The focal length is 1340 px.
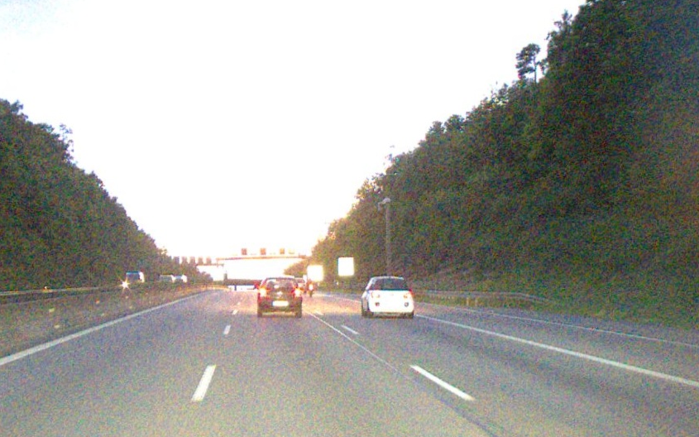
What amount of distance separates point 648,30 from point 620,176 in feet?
30.1

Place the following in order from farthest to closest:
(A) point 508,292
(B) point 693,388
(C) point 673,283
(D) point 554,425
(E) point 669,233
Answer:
1. (A) point 508,292
2. (E) point 669,233
3. (C) point 673,283
4. (B) point 693,388
5. (D) point 554,425

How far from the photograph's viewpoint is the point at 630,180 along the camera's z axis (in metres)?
74.1

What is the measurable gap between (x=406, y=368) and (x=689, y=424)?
8360 millimetres

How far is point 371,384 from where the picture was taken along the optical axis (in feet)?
61.3

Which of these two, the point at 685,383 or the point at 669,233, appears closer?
the point at 685,383

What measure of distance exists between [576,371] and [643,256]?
37811mm

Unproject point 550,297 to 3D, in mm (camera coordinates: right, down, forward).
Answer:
(9279, 3476, 61950)

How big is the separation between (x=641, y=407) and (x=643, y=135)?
63522 mm

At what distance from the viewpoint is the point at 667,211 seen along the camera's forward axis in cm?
6743

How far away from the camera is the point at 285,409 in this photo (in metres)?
15.1

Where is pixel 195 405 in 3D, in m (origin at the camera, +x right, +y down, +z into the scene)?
(-1.78, 2.06, 15.33)

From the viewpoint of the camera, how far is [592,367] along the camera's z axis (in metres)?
22.6

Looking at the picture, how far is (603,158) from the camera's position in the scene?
7998cm

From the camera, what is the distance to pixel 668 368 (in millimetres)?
22518

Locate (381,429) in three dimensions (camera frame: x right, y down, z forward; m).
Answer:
(0.32, 2.00, 13.22)

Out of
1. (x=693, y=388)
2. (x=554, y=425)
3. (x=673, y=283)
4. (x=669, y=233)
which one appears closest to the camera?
(x=554, y=425)

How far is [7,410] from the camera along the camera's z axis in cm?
1472

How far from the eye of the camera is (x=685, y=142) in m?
70.8

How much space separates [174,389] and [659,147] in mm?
56205

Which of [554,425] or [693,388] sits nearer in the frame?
[554,425]

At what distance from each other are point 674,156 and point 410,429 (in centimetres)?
5464
